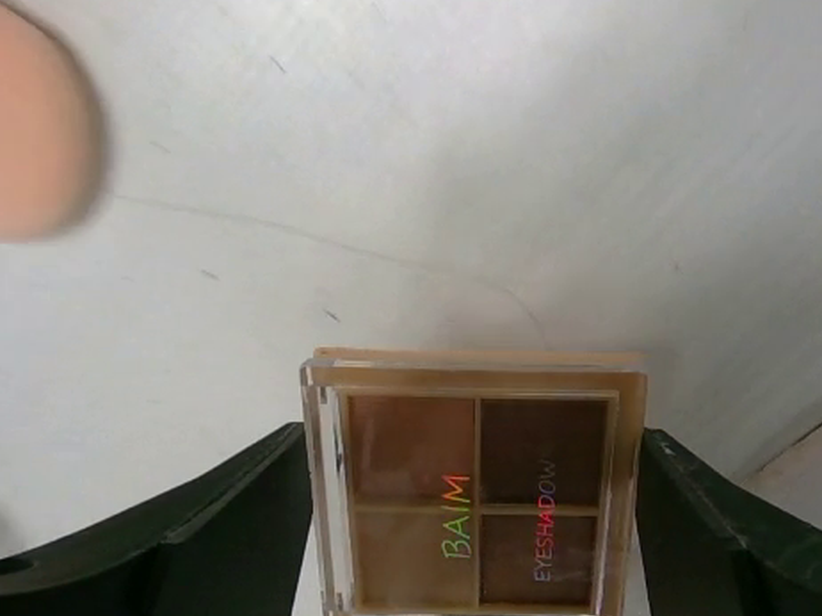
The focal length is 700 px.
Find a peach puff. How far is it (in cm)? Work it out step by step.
Pixel: (6, 109)
Endpoints: (25, 15), (25, 241)
Apparent size = 241 - 15 = 226 px
True size ≈ 5.6 cm
Depth = focal length × true size / apparent size = 700 × 5.6 / 226 = 17.3 cm
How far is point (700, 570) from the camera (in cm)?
10.0
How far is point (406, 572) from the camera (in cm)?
15.4
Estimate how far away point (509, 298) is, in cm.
18.0
